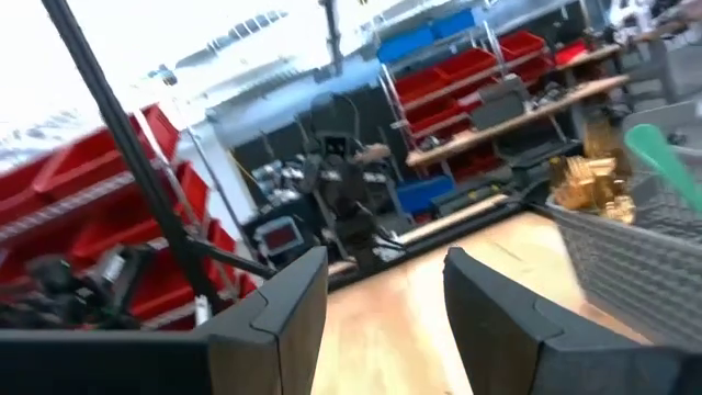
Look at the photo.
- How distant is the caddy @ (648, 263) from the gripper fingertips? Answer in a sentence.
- The distance separating the caddy @ (648, 263) from the fingertips is 12.6 inches.
